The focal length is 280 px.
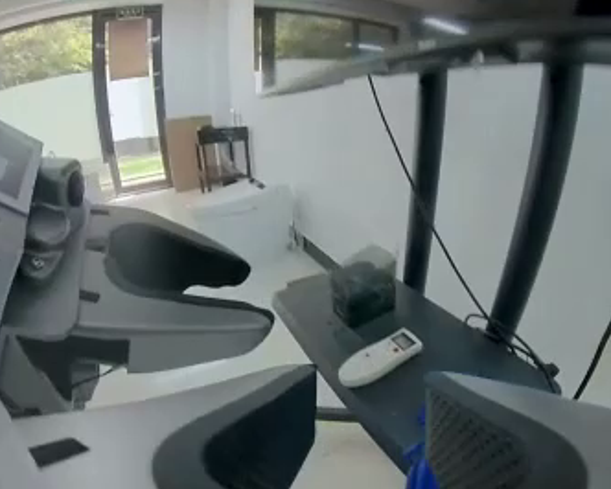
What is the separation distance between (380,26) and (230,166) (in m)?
3.269

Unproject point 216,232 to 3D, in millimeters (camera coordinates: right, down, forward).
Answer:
(-555, -72, 1754)

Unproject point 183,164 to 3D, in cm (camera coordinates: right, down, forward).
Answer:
(-164.8, -103.1, 362.3)

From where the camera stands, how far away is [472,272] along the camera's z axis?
0.812m

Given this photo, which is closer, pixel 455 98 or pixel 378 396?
pixel 378 396

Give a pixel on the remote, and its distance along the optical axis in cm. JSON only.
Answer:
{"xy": [378, 359], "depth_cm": 35.1}

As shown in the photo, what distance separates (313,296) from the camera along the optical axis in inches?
20.88

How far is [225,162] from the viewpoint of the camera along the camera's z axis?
3.420 meters

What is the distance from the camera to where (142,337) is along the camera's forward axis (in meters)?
0.113

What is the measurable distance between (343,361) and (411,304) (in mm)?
170

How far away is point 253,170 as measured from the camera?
2.810m

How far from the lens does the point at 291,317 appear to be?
49.2cm

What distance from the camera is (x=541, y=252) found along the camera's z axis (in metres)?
0.272

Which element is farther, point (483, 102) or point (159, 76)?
point (159, 76)

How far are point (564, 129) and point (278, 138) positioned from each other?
79.89 inches

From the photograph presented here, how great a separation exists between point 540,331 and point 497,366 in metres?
0.515

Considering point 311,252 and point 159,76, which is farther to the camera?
point 159,76

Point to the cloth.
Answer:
(418,477)

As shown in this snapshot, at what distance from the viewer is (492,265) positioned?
73.3 centimetres
